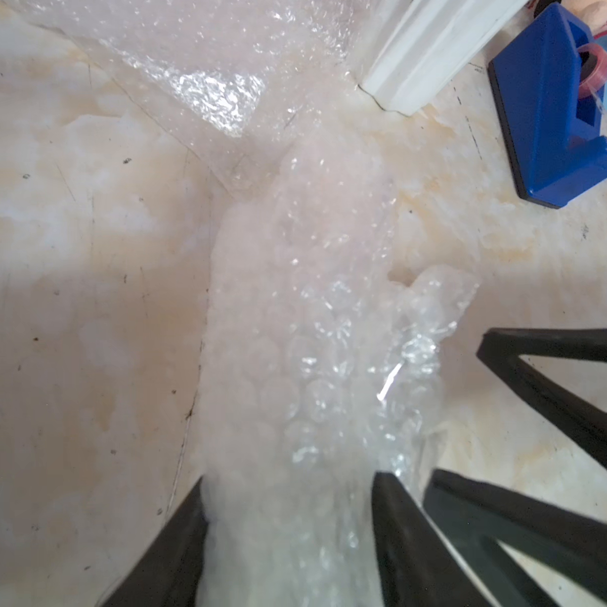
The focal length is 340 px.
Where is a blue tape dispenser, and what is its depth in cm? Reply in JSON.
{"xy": [560, 104], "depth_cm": 28.8}
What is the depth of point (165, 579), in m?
0.061
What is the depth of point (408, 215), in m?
0.241
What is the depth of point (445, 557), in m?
0.065
